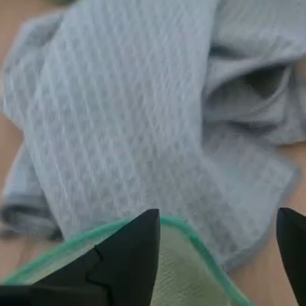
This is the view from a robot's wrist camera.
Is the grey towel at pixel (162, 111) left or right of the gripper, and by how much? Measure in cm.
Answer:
2.5 centimeters to the left.
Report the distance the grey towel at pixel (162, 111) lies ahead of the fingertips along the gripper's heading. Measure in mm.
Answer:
Roughly 54 millimeters.
